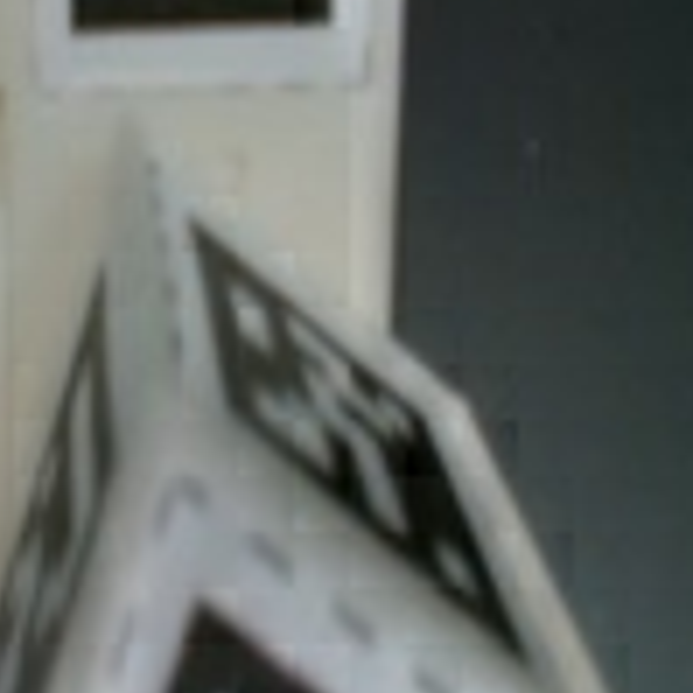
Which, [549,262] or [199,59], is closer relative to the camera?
[199,59]

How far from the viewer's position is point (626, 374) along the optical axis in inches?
7.50

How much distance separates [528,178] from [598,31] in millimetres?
16

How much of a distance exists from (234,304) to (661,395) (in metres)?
0.14

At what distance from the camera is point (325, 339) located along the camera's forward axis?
77mm

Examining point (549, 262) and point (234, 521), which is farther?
point (549, 262)

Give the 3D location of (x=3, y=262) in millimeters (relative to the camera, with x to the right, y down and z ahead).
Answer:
(-26, -3, 81)

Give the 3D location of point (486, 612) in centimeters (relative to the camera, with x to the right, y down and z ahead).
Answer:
(0.8, 0.8, 6.4)

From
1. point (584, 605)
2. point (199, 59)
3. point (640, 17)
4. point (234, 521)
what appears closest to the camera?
point (234, 521)

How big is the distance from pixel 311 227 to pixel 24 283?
0.074 ft

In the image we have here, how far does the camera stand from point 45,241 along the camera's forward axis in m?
0.08

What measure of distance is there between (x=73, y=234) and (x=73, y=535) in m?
0.02

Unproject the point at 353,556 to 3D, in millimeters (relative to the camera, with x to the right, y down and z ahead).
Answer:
(0, 6, 56)

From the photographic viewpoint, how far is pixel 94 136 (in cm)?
8.1

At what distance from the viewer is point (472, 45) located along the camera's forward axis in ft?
0.56

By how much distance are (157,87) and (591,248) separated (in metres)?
0.11

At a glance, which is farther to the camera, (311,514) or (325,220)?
(325,220)

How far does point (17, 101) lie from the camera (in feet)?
0.26

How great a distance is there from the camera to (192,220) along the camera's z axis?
0.07 m

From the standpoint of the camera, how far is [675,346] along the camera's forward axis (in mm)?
191

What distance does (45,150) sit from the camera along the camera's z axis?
80 millimetres

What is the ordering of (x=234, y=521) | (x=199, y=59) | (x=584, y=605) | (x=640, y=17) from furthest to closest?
(x=584, y=605) > (x=640, y=17) > (x=199, y=59) > (x=234, y=521)
